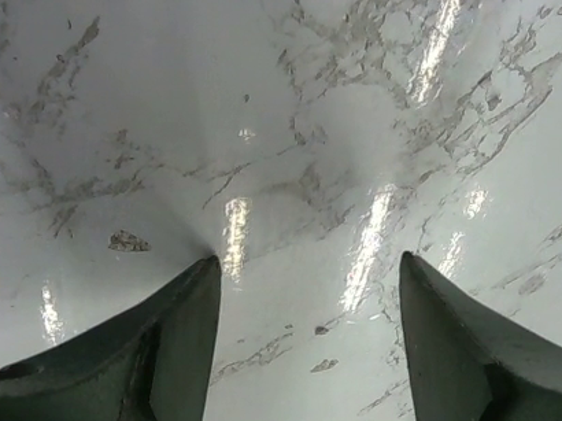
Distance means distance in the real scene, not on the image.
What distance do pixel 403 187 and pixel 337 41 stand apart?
54 mm

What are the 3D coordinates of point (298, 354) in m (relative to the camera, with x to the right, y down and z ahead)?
(0.007, 0.053, 0.199)

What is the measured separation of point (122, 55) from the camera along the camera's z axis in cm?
10.6

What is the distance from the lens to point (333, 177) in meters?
0.144

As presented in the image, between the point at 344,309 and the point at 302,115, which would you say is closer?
the point at 302,115

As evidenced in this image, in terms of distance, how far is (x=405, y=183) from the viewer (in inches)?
6.06

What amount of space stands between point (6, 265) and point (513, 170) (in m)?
0.145

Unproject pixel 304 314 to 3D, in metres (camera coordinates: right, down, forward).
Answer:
(0.008, 0.035, 0.183)

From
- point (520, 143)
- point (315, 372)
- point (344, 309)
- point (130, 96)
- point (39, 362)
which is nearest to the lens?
point (39, 362)

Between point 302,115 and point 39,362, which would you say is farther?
point 302,115

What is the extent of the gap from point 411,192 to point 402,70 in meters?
0.042

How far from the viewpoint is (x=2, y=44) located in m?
0.098

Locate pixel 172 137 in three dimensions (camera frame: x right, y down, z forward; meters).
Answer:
(-0.024, -0.016, 0.122)

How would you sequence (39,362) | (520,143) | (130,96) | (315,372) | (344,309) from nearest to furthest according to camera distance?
1. (39,362)
2. (130,96)
3. (520,143)
4. (344,309)
5. (315,372)

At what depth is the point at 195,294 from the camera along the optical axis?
12.0 centimetres

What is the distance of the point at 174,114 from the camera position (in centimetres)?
11.8

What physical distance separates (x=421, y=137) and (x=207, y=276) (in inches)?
2.65

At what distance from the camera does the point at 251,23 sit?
0.109 m

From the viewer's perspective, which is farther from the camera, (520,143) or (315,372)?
(315,372)

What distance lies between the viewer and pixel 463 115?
0.143 m

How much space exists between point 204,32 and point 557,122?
11.1cm

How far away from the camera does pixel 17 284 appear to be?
0.137m

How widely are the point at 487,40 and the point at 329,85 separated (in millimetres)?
42
